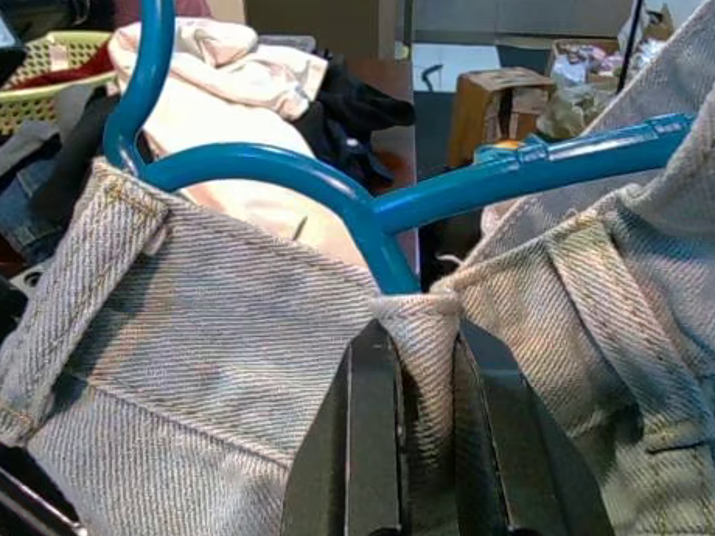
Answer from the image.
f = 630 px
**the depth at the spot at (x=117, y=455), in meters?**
The depth is 0.112 m.

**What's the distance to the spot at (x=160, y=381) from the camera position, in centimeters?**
The depth is 11.2 cm.

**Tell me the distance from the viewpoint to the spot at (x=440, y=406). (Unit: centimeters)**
That's 9.3 cm.

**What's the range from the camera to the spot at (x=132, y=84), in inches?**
Maybe 4.4 in.

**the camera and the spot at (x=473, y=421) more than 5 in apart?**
No

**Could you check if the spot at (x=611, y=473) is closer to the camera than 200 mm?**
Yes

